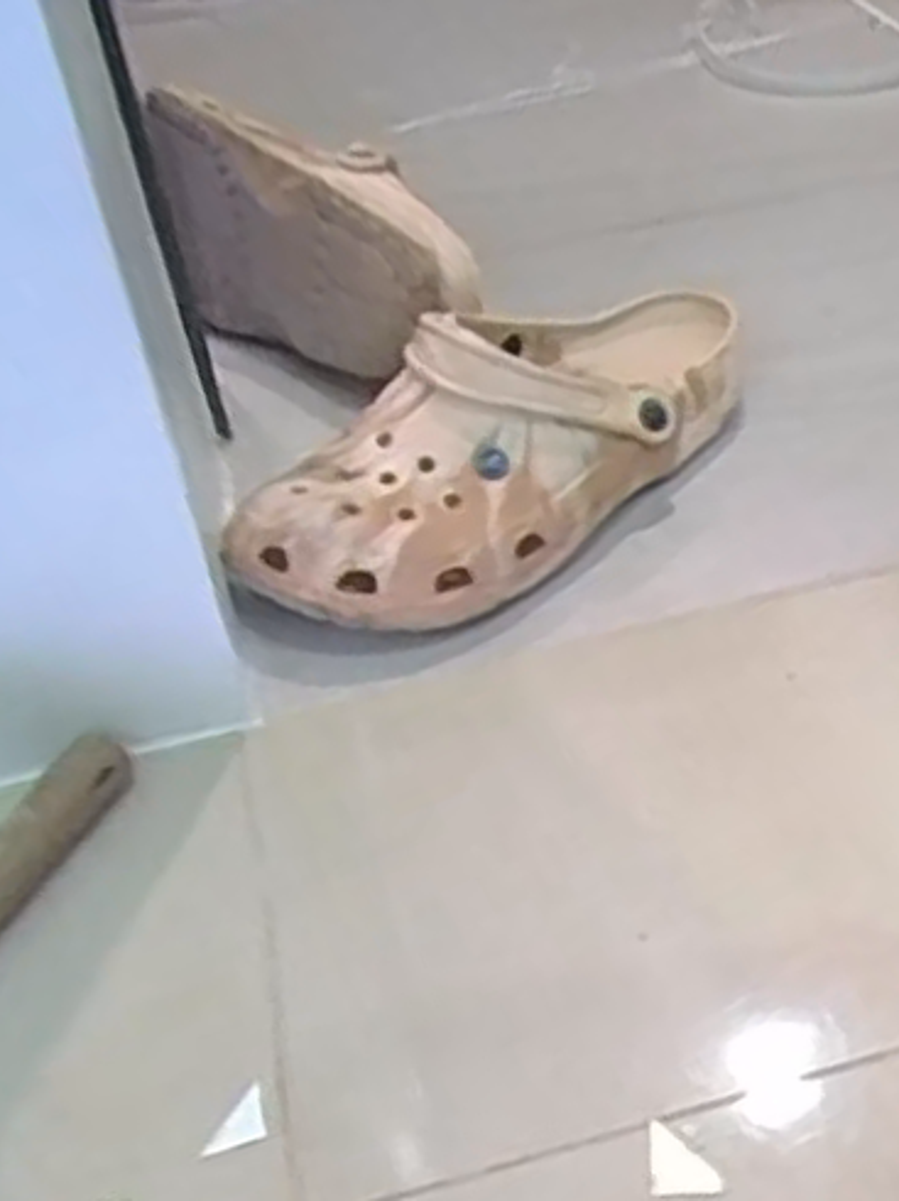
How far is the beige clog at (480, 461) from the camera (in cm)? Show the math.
Edges: (299, 613), (687, 289)
Real size ≈ 24.1 cm
Apparent size = √((687 - 299)² + (613 - 289)²) = 505 px
Focal length ≈ 1540 px
Distance = focal length × real size / apparent size = 1540 × 24.1 / 505 = 73.5 cm
